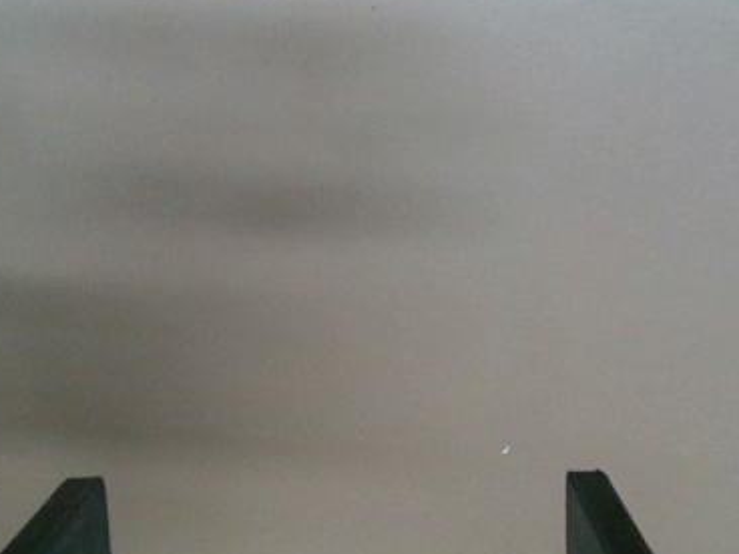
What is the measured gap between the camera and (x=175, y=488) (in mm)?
592

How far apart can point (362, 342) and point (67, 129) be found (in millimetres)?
236

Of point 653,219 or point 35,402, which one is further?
point 35,402

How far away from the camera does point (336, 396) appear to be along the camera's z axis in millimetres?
549

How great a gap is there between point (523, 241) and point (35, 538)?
39.8 cm

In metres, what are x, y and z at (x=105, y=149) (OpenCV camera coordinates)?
(-0.169, -0.082, 0.496)

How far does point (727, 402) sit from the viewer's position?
1.713 feet

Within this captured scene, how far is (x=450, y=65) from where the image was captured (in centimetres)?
45.4

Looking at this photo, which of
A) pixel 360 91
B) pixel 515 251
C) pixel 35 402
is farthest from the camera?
pixel 35 402

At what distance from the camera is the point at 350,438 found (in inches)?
22.09

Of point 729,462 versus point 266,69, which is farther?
point 729,462

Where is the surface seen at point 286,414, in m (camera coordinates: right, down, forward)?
(-0.058, 0.095, 0.559)

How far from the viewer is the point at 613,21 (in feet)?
1.425

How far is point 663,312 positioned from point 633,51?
17.0 cm

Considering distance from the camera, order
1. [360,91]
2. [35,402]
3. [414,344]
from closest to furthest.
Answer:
[360,91] → [414,344] → [35,402]

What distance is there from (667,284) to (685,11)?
17.0cm

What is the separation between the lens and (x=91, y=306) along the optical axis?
540 millimetres

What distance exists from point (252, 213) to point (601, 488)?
0.388 metres

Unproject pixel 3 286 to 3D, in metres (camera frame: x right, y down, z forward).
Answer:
(-0.251, 0.005, 0.541)

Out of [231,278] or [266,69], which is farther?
[231,278]

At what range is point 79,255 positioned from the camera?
52.7 centimetres

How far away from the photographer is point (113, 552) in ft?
2.032

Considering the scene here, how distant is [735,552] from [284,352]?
35.4cm
